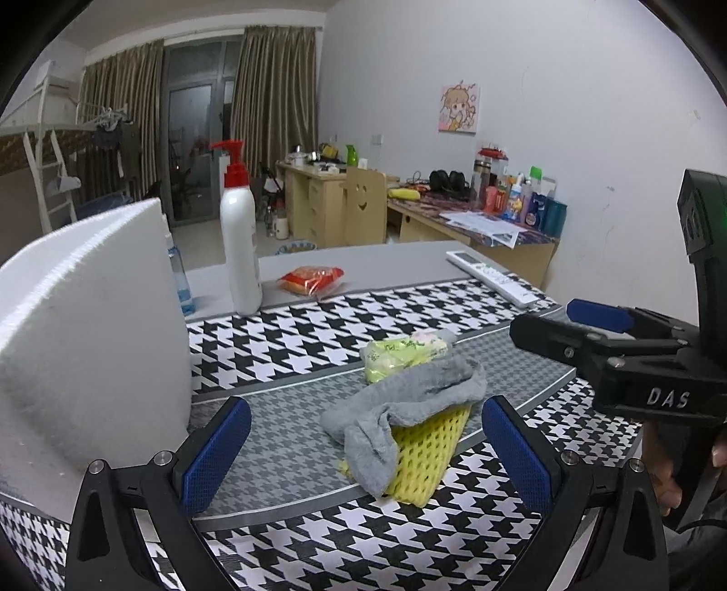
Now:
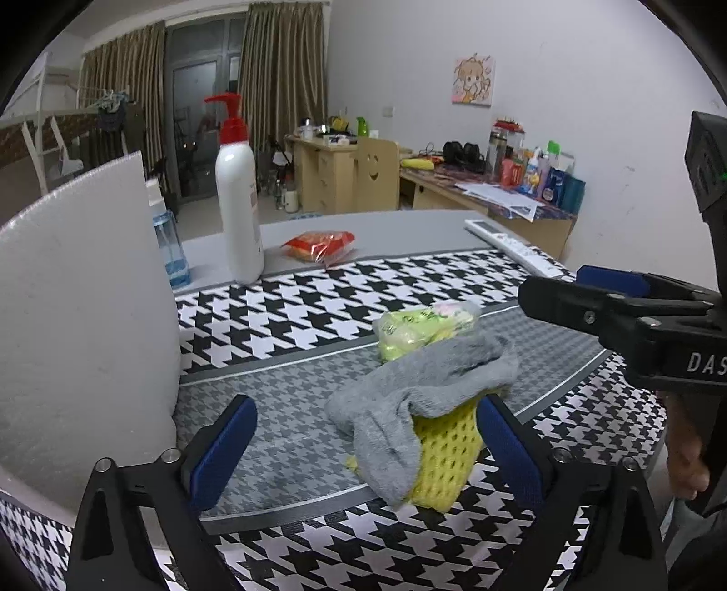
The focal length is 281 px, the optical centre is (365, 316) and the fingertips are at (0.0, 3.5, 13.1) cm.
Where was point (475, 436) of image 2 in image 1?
[447, 444]
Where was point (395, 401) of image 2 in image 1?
[377, 413]
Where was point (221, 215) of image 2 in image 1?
[225, 253]
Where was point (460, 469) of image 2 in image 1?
[434, 471]
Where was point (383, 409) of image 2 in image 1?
[367, 420]
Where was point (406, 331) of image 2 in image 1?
[388, 357]
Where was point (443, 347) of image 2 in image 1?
[419, 369]
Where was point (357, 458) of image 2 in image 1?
[347, 461]
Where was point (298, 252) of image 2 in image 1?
[293, 287]
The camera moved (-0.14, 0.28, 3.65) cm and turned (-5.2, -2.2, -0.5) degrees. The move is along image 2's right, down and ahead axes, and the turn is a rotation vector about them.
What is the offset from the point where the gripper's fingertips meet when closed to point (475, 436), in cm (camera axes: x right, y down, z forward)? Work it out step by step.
In image 1: (447, 444)
Lens distortion: too large to triangulate
Depth ≈ 14.6 cm
Right of the camera ≈ 6.5 cm
Down from the camera ≈ 7.1 cm
From the fingertips = (right, down, depth) − fingertips = (6.5, 7.1, 14.6) − (0.0, 3.5, 13.1) = (6.5, 3.6, 1.5) cm
Would the fingertips close on that exact spot? no
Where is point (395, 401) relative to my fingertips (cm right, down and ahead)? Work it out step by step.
In image 1: (377, 413)
Lens distortion: small
Without the rotation = (377, 413) rotated by (5.2, 2.2, 0.5) degrees = (387, 386)
Disparity in y = 386 − 401 = -15 px
Pixels from centre = 386 − 316 = 70 px
Depth = (focal length × move down − pixels from centre × move ahead) ÷ disparity = (281 × 0.28 − 70 × 3.65) ÷ (-15) = (78.68 − 255.5) ÷ (-15) = -176.82 ÷ (-15) = 11.8 cm
Right of the camera = (x − centre x) × depth ÷ focal length = (395 − 365) × 11.8 ÷ 281 = 1.3 cm
Down from the camera = (y − centre y) × depth ÷ focal length = (401 − 316) × 11.8 ÷ 281 = 3.6 cm
From the fingertips = (right, down, depth) − fingertips = (1.3, 3.6, 11.8) − (0.0, 3.5, 13.1) = (1.3, 0.1, -1.3) cm
Would the fingertips close on that exact spot? yes
